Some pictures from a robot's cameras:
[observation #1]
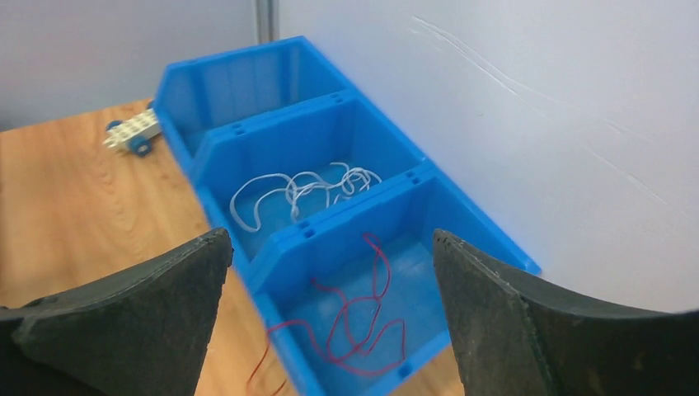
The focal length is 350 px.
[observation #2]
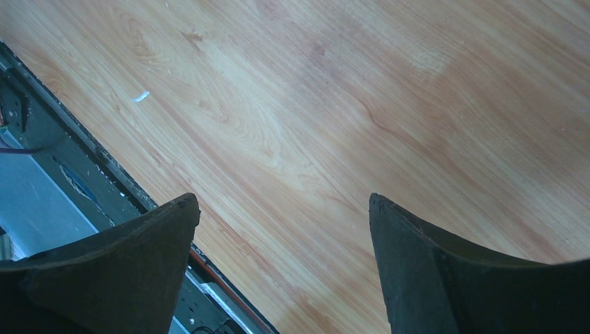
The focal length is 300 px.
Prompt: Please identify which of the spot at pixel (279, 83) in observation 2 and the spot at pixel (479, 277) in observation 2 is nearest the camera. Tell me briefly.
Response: The spot at pixel (479, 277) in observation 2 is nearer.

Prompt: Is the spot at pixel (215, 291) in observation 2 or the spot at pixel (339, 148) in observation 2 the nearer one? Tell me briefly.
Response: Going with the spot at pixel (339, 148) in observation 2.

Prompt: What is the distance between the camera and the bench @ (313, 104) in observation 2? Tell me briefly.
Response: Estimated at 21.0 cm.

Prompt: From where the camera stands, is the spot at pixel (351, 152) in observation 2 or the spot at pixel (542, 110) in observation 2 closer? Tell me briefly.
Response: The spot at pixel (542, 110) in observation 2, by the look of it.

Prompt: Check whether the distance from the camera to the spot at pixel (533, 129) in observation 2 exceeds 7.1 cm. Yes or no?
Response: yes

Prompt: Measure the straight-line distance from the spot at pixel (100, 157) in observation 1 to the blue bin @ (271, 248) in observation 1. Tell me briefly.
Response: About 33.7 cm, straight-line.

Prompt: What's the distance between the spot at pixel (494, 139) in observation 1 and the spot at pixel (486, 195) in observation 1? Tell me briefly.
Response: I'd say 6.3 cm.

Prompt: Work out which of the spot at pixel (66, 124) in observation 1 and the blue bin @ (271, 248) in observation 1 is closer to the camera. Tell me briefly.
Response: The blue bin @ (271, 248) in observation 1 is nearer.

